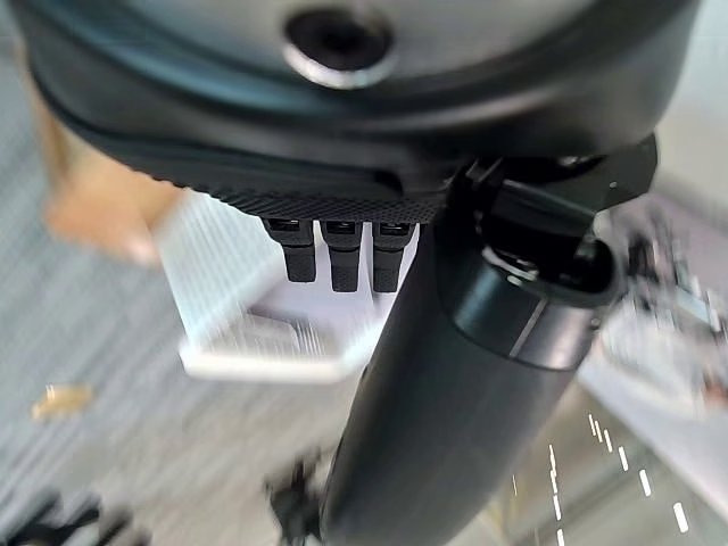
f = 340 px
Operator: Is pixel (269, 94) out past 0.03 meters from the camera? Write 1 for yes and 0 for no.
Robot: 1
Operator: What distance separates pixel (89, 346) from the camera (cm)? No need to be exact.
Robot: Approximately 89 centimeters.
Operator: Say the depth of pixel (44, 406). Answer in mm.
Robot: About 934 millimeters.
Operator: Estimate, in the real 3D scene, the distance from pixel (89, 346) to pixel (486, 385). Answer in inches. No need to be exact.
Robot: Roughly 44 inches in a straight line.
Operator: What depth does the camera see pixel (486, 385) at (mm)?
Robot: Somewhere near 75 millimeters.
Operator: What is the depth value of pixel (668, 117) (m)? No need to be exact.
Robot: Its depth is about 0.23 meters.
